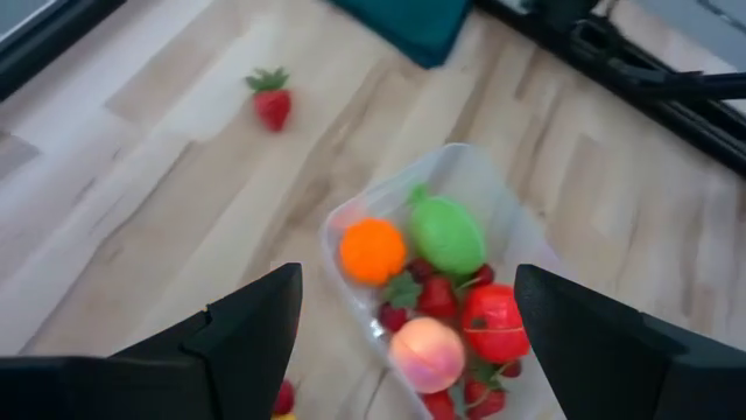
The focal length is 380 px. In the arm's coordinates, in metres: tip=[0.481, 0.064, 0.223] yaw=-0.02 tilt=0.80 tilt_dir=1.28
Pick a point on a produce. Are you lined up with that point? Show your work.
Produce: at (444, 228)
Going straight down, the gripper lands at: (319, 341)
Error right in the picture ≈ 0.086 m
Error up in the picture ≈ 0.083 m
Picture right, in the arm's axes = (cos(yaw), sin(yaw)) = (cos(-0.02), sin(-0.02)) = (1.000, -0.020)
Picture up, in the arm's axes = (-sin(yaw), cos(yaw)) = (0.020, 1.000)
Move = error right * picture right + error up * picture up = 0.086 * (1.000, -0.020) + 0.083 * (0.020, 1.000) = (0.088, 0.081) m
Target = tip + move = (0.481, 0.064) + (0.088, 0.081) = (0.569, 0.145) m
Distance to move = sqrt(0.088^2 + 0.081^2) = 0.120 m
Lined up (within 0.02 m)? 0.120 >= 0.02, so no
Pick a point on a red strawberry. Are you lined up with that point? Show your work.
Red strawberry: at (392, 316)
Going straight down, the gripper lands at: (319, 341)
Error right in the picture ≈ 0.052 m
Error up in the picture ≈ 0.018 m
Picture right, in the arm's axes = (cos(yaw), sin(yaw)) = (cos(-0.02), sin(-0.02)) = (1.000, -0.020)
Picture up, in the arm's axes = (-sin(yaw), cos(yaw)) = (0.020, 1.000)
Move = error right * picture right + error up * picture up = 0.052 * (1.000, -0.020) + 0.018 * (0.020, 1.000) = (0.052, 0.017) m
Target = tip + move = (0.481, 0.064) + (0.052, 0.017) = (0.533, 0.081) m
Distance to move = sqrt(0.052^2 + 0.017^2) = 0.055 m
Lined up (within 0.02 m)? 0.055 >= 0.02, so no
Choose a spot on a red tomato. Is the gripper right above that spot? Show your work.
Red tomato: at (495, 336)
Going straight down, the gripper lands at: (319, 341)
Error right in the picture ≈ 0.125 m
Error up in the picture ≈ 0.002 m
Picture right, in the arm's axes = (cos(yaw), sin(yaw)) = (cos(-0.02), sin(-0.02)) = (1.000, -0.020)
Picture up, in the arm's axes = (-sin(yaw), cos(yaw)) = (0.020, 1.000)
Move = error right * picture right + error up * picture up = 0.125 * (1.000, -0.020) + 0.002 * (0.020, 1.000) = (0.125, -0.001) m
Target = tip + move = (0.481, 0.064) + (0.125, -0.001) = (0.606, 0.063) m
Distance to move = sqrt(0.125^2 + (-0.001)^2) = 0.125 m
Lined up (within 0.02 m)? 0.125 >= 0.02, so no
